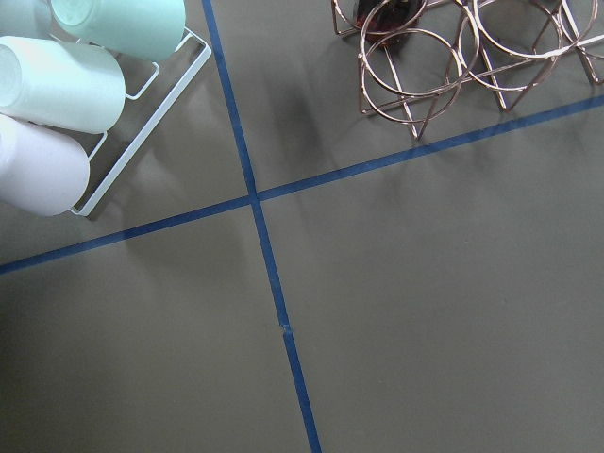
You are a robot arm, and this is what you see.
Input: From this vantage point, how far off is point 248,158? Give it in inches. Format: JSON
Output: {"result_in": 17.9}
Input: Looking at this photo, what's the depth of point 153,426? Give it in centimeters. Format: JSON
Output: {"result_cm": 44.1}
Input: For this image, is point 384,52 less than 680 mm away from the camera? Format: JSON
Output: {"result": true}
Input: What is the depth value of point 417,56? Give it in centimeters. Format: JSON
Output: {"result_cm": 44.2}
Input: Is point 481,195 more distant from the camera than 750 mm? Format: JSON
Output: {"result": false}
